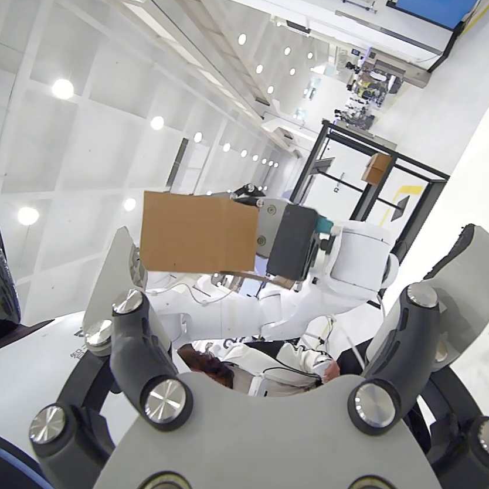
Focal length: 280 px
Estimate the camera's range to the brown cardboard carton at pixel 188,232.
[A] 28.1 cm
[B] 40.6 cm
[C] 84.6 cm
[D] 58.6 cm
A
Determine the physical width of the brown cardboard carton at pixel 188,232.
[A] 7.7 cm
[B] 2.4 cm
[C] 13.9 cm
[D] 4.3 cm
A
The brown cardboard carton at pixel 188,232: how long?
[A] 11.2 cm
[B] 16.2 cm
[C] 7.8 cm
A
